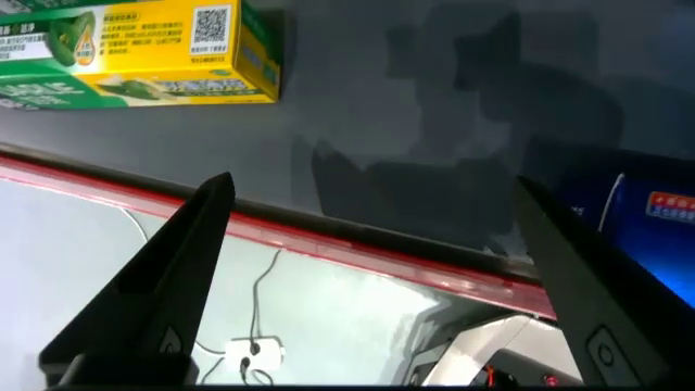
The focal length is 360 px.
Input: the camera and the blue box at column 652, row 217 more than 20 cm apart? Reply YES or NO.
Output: NO
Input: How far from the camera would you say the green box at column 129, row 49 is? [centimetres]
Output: Around 15.8 cm
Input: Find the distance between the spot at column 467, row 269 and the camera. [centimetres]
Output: Around 17.4 cm
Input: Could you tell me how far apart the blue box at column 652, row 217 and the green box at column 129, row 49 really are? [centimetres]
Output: Around 20.9 cm
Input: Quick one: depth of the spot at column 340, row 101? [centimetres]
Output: Around 18.4 cm
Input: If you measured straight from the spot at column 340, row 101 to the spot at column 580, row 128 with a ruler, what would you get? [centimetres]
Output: Around 11.3 cm
